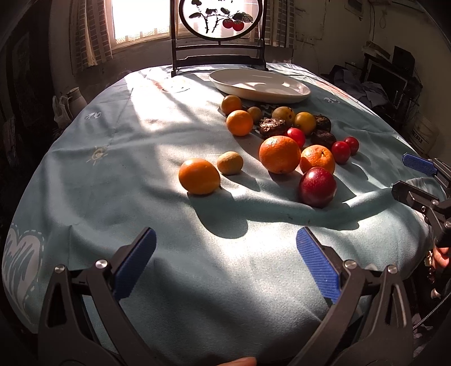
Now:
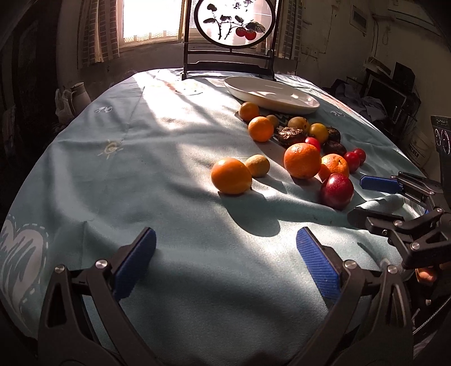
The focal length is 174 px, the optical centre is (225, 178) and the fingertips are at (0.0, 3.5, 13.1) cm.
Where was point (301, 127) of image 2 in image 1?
[284, 117]
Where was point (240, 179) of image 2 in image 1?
[206, 179]
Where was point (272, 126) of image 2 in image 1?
[251, 119]
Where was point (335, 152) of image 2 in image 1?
[320, 143]
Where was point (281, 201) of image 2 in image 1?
[250, 200]
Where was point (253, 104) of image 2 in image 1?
[235, 97]
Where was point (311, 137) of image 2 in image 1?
[294, 127]
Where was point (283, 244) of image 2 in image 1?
[246, 247]
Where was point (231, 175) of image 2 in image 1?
[197, 176]
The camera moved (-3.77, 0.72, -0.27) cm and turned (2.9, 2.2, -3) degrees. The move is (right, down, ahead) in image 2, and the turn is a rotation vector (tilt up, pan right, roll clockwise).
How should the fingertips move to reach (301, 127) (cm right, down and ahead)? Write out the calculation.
In image 1: (284, 117)
Lens distortion: too large to triangulate
Depth: about 26.4 cm
Right of the camera: about 12.8 cm
Down from the camera: about -8.7 cm
Offset = (right, down, depth) - fingertips = (12.8, -8.7, 26.4) - (0.0, 3.5, 13.1) = (12.8, -12.2, 13.3) cm
Would the fingertips close on that exact spot? no
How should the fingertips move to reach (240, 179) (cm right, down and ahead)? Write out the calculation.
In image 1: (206, 179)
Lens distortion: small
With the camera's turn undone = (206, 179) rotated by (-2.9, -2.2, 3) degrees = (199, 187)
Disparity in x = 199 - 240 = -41 px
Pixels from centre = 199 - 225 = -26 px
Depth = (focal length * move right - pixels from centre * move ahead) / disparity = (174 * (-3.77) - (-26) * (-0.27)) / (-41) = (-655.98 - 7.02) / (-41) = -663 / (-41) = 16.2 cm
Right of the camera = (x - centre x) * depth / focal length = (240 - 225) * 16.2 / 174 = 1.4 cm
Down from the camera = (y - centre y) * depth / focal length = (179 - 178) * 16.2 / 174 = 0.1 cm
Offset = (right, down, depth) - fingertips = (1.4, 0.1, 16.2) - (0.0, 3.5, 13.1) = (1.4, -3.4, 3.1) cm
Would the fingertips close on that exact spot? no
